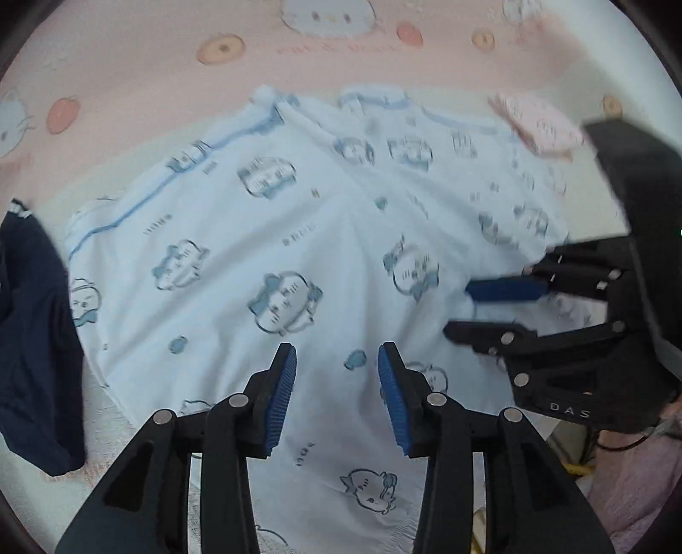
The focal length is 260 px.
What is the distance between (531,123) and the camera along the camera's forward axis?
0.228 meters

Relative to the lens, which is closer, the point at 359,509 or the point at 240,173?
the point at 359,509

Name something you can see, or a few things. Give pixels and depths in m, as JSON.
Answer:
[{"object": "light blue shorts", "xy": [264, 238], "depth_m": 0.127}]

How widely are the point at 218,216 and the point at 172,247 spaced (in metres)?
0.030

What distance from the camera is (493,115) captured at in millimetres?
210

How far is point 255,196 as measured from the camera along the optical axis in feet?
0.433

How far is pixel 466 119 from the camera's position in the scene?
0.192 m

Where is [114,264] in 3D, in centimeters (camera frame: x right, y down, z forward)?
(-12.9, -1.2, 10.9)

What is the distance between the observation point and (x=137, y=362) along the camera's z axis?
10.1 cm

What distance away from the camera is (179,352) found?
0.107 metres

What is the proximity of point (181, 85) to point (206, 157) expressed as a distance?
14.1 centimetres

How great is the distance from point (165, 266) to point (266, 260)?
55 mm

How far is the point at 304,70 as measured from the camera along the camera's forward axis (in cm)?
18.6

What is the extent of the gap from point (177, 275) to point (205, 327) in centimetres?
3.0

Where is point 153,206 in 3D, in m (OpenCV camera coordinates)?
(-0.111, -0.047, 0.123)

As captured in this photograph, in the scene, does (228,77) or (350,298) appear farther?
(228,77)

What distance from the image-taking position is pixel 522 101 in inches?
9.76
